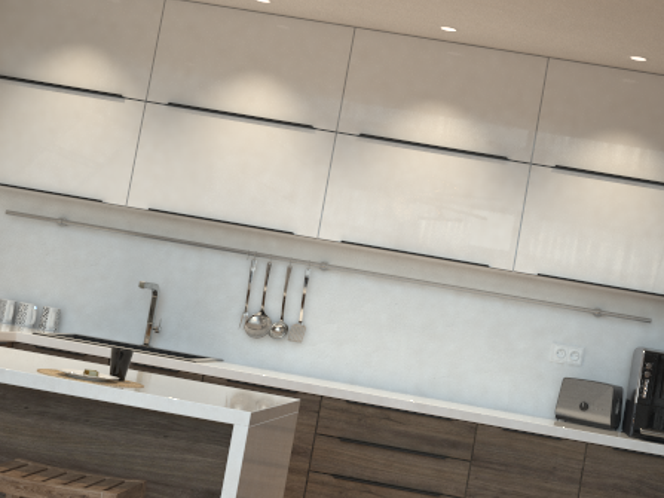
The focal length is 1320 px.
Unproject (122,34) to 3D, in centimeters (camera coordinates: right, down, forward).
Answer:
(-92, -95, 594)

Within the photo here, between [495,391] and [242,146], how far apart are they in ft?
5.15

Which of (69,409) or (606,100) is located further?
(606,100)

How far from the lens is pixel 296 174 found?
578 cm

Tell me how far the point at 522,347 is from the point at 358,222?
0.94 m

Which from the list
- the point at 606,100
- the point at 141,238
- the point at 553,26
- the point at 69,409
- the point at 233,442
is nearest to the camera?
the point at 233,442

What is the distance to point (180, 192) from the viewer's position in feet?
19.2

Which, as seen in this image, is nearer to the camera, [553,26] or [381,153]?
[553,26]

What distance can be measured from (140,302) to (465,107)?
1.76 metres

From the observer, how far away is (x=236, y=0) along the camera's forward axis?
5.73 meters

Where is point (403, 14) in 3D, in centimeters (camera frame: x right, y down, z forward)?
(29, -96, 538)

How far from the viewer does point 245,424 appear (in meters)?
3.63

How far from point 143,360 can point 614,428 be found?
6.65 feet

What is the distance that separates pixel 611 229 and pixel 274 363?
1652 mm

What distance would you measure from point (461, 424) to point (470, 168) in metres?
1.11

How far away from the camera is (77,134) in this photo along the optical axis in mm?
5937

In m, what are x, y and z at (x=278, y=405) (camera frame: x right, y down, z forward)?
(-0.16, 0.47, 4.03)

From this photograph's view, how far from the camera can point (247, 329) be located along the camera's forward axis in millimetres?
6043

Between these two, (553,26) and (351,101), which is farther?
(351,101)

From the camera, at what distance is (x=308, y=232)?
5.76 m

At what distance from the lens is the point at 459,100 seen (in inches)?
225

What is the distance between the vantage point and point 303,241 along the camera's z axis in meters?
6.08

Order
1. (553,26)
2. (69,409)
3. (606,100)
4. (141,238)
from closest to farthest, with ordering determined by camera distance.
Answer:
(69,409) → (553,26) → (606,100) → (141,238)
